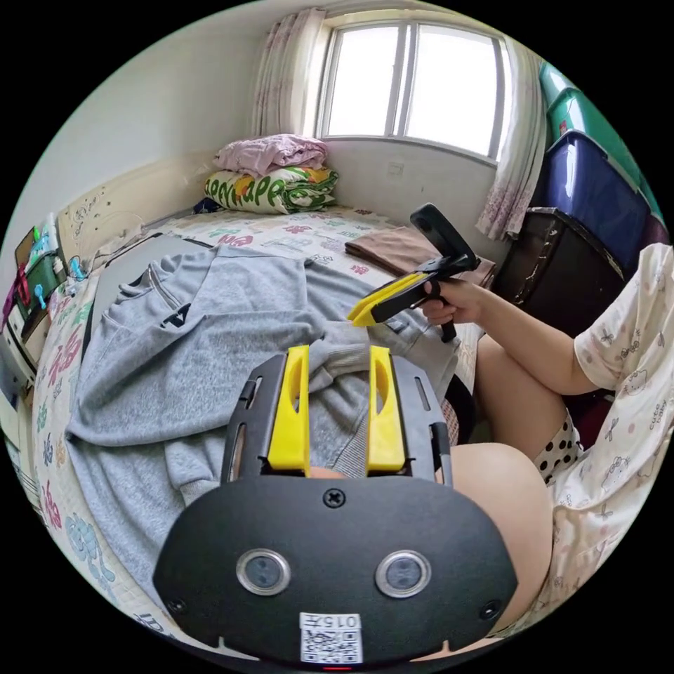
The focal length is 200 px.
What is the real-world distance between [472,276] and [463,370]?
451mm

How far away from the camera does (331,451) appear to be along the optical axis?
26.4 cm

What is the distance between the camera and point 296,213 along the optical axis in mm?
1506

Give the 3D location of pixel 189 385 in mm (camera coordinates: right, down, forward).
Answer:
(-266, 74, 286)

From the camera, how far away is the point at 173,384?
282mm

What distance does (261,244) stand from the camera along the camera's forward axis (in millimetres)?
844

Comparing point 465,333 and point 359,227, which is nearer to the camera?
point 465,333

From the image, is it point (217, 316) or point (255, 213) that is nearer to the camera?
point (217, 316)

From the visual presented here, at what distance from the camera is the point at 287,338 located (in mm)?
378

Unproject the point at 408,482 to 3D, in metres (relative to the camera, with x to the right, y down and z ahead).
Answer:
(0.022, 0.043, 0.050)

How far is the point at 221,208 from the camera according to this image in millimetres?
1669

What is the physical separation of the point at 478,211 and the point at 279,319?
175.9 centimetres

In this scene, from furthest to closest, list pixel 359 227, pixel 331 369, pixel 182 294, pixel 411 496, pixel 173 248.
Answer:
pixel 359 227 > pixel 173 248 > pixel 182 294 > pixel 331 369 > pixel 411 496

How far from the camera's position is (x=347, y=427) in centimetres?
28.7

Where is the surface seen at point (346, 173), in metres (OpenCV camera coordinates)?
(0.079, -1.739, 1.562)

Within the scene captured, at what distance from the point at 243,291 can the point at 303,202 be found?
1.485 meters

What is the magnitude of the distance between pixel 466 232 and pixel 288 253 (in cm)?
150.2

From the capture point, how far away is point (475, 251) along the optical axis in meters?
1.327

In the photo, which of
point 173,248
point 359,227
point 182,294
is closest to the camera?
point 182,294

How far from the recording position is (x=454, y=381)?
0.406m

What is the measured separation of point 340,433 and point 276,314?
0.936 feet

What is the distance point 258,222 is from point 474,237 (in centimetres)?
173.7
